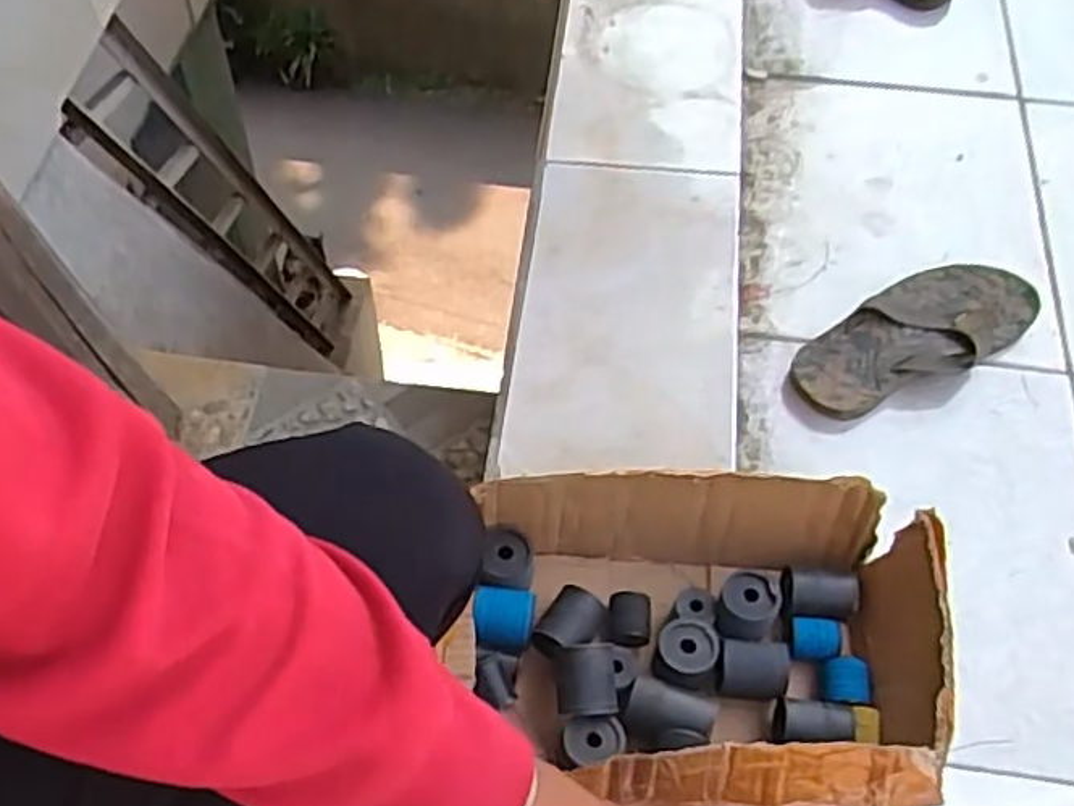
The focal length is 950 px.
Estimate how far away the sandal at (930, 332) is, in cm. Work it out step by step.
Edges: (795, 394), (1025, 280)
Real size ~ 24.5 cm
Size in pixels = sqrt((1025 - 795)**2 + (394 - 280)**2) = 257 px
Depth = focal length * real size / size in pixels = 950 * 24.5 / 257 = 90.6 cm
